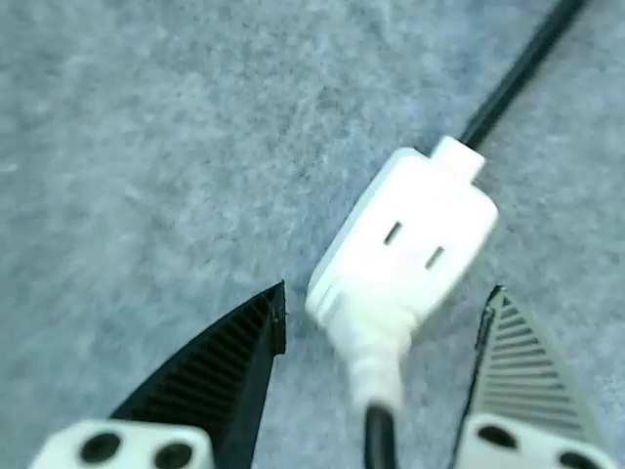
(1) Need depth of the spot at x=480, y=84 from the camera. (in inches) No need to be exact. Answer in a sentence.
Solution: The distance between the lens and the spot at x=480, y=84 is 4 inches.
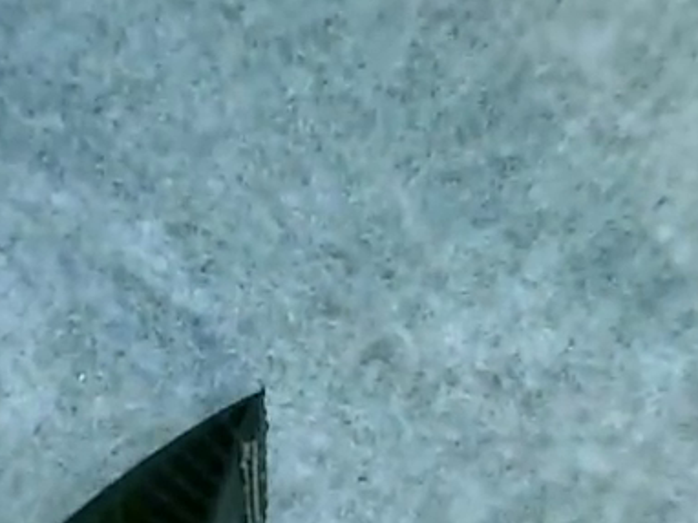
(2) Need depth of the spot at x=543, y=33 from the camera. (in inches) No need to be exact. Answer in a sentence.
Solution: The distance between the lens and the spot at x=543, y=33 is 5 inches.
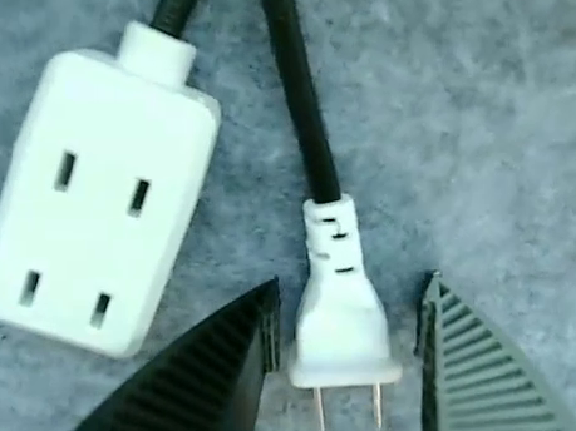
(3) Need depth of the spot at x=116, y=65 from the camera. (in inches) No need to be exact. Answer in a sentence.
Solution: The distance between the lens and the spot at x=116, y=65 is 4 inches.
